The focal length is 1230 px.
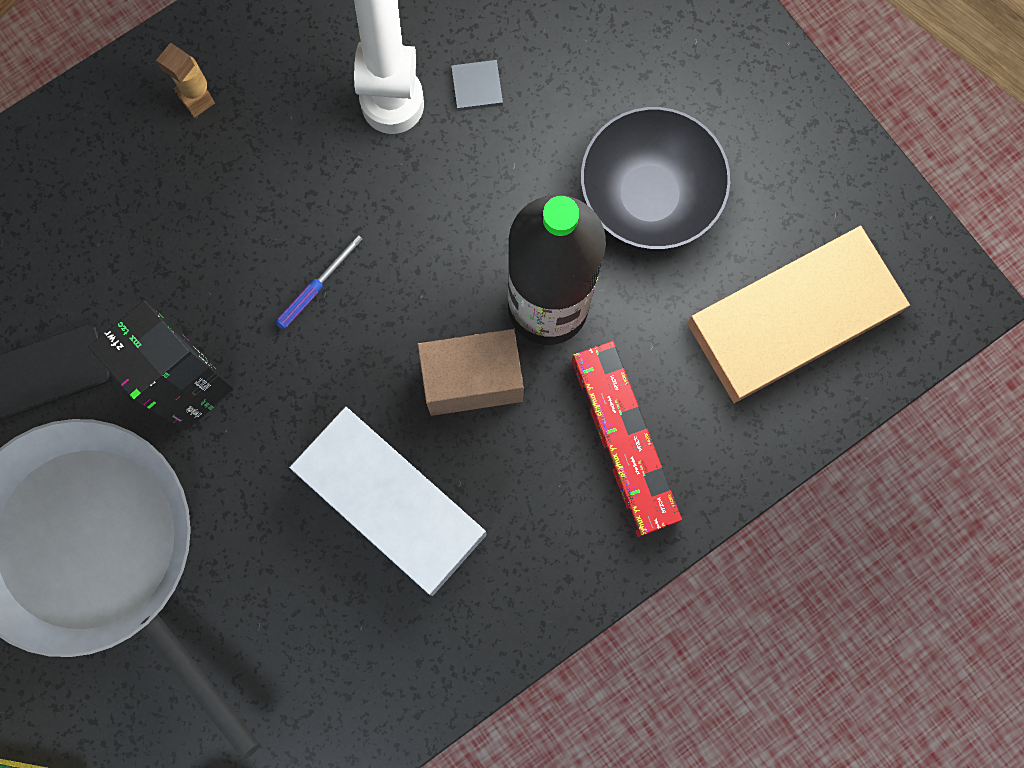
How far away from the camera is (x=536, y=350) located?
1.332m

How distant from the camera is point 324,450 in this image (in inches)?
49.14

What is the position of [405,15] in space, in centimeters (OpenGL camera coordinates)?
(-12.1, 42.0, -140.4)

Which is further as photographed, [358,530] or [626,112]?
[626,112]

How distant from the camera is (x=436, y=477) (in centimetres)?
130.5

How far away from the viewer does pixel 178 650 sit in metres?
1.221

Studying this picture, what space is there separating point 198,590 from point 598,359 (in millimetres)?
482

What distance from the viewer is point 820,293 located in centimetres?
131.0

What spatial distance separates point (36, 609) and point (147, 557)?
124mm

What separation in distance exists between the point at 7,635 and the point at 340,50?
2.365 feet

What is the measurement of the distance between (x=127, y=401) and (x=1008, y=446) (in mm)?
1419

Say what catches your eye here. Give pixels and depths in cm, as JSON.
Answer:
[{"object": "bottle", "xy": [553, 267], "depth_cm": 108.4}, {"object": "cube", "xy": [175, 62], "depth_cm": 128.7}]

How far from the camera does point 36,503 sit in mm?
1293

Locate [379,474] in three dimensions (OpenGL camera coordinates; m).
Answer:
(-0.134, -0.091, -1.244)

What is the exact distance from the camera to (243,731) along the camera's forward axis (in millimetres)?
1188

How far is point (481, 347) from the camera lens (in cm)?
124.7

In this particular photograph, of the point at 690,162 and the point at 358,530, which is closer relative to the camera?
the point at 358,530

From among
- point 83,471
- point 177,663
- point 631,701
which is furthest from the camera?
point 631,701
